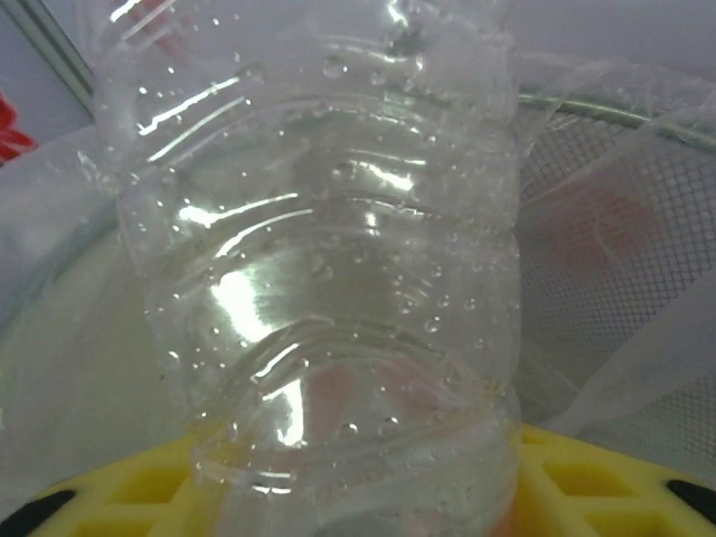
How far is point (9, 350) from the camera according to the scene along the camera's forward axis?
0.144 m

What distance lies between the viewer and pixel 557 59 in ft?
0.785

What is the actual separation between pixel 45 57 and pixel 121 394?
541mm

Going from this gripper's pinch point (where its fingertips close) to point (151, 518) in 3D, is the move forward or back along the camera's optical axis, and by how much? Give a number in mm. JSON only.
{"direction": "back", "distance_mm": 35}

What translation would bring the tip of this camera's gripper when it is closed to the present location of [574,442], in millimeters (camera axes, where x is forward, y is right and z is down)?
(-17, 36, -6)

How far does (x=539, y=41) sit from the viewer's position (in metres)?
0.238

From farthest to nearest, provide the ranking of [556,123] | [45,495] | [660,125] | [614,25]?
[614,25] > [556,123] > [660,125] > [45,495]

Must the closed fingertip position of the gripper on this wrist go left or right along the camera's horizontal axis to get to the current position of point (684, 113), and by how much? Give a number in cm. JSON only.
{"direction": "right", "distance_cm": 9.0}

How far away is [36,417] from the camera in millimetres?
142

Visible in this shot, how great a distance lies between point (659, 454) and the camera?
0.169 meters

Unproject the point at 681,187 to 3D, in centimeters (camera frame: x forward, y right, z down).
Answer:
(12.7, 9.5, -2.4)

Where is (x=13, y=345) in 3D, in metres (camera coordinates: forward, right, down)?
(0.145, -0.117, 0.026)

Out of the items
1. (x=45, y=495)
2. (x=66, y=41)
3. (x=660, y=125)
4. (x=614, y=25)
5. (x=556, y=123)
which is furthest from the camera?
(x=66, y=41)

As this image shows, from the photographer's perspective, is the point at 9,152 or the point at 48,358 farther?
the point at 9,152

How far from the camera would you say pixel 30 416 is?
0.141m

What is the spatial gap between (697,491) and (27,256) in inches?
7.16

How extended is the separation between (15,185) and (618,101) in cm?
19.3

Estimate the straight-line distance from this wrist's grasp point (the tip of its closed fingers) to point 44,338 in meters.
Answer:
0.128

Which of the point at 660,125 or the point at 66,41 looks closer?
the point at 660,125

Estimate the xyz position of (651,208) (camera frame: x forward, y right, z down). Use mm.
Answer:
(137, 92, -19)

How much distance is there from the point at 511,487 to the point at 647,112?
0.391ft

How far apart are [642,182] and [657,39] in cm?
12.4

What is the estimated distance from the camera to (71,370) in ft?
0.506

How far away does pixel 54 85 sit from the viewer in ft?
1.757

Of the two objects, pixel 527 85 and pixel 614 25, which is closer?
pixel 527 85

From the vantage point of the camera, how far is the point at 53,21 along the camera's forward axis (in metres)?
0.491

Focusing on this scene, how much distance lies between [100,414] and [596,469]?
15.9 centimetres
